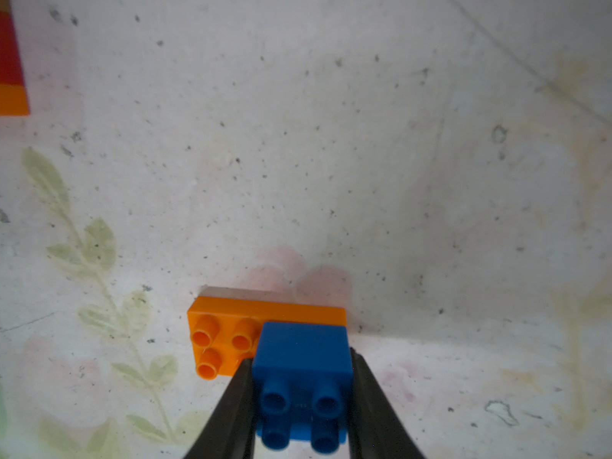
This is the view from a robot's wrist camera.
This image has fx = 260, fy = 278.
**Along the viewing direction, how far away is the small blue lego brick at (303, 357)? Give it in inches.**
3.3 inches

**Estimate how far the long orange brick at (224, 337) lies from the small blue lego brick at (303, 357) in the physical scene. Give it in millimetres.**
37 millimetres

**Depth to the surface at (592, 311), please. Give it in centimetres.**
9.8 centimetres

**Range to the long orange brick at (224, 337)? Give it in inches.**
4.1 inches

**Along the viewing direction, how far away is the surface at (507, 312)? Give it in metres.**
0.101 metres

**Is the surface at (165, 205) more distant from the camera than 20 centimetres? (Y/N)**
N

